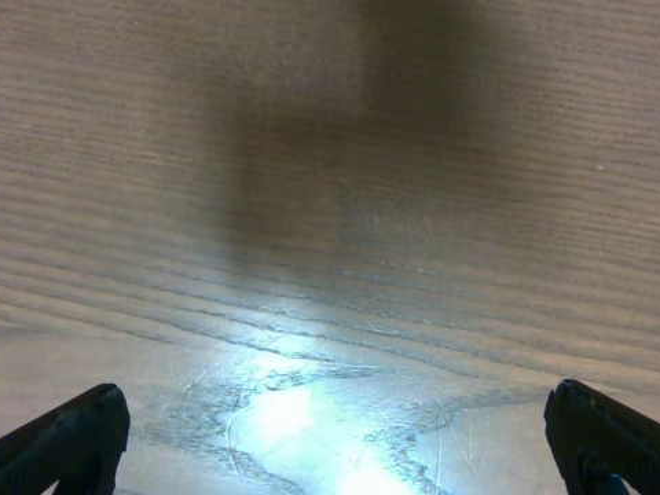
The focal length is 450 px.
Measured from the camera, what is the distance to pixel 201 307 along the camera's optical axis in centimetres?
19.4

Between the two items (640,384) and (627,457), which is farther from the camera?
(640,384)

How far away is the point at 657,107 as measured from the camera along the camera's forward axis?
0.189m

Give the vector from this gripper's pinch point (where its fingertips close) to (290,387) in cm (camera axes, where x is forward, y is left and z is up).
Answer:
(10.1, 1.8, -2.7)

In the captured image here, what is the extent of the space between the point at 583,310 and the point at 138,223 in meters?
0.198

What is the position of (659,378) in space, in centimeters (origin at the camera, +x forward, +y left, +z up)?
(19.6, -14.8, -5.9)

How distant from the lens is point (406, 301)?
0.194m

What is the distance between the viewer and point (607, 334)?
0.639 feet

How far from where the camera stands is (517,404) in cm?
19.7

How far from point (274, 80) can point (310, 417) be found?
0.146 metres

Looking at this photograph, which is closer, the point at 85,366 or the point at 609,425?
the point at 609,425

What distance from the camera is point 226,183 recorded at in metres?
0.191

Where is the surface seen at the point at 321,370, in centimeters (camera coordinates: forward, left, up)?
(19.6, 0.4, -5.4)

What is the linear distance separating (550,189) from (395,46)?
0.297 feet

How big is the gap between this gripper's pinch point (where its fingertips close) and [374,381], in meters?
0.106

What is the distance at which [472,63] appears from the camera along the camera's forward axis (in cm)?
18.8

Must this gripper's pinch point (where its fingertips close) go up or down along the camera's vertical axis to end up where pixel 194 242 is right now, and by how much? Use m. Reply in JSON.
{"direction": "up", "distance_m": 0.036}

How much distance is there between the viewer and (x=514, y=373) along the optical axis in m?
0.196

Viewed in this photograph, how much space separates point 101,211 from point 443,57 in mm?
160

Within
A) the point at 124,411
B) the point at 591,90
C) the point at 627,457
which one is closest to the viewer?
the point at 627,457

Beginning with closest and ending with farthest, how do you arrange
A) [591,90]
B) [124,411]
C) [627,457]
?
[627,457]
[124,411]
[591,90]

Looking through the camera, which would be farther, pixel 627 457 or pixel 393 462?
pixel 393 462

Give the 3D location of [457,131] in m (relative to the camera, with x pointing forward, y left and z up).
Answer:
(0.189, -0.054, 0.050)

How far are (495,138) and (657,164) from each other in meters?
0.073

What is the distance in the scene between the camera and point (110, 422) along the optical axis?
0.090 metres

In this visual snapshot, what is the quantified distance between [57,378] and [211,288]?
7.9 centimetres

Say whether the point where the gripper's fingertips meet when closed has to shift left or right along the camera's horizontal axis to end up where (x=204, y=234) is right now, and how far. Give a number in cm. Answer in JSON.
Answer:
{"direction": "left", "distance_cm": 5.5}
